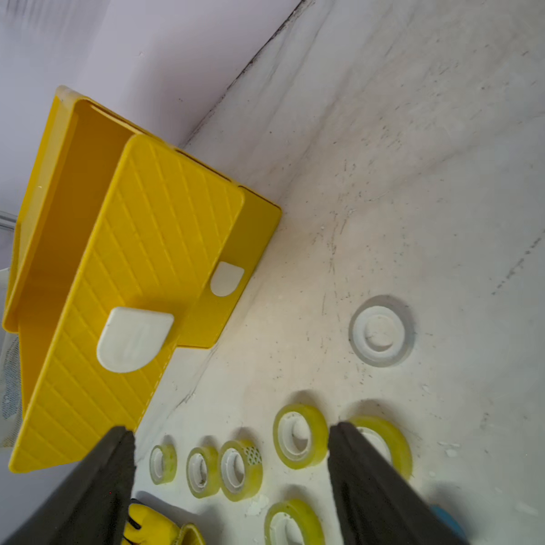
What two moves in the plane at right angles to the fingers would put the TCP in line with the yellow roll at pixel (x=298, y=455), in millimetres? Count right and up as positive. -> 58, -159
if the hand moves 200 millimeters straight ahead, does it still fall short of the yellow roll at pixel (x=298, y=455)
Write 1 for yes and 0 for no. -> 0
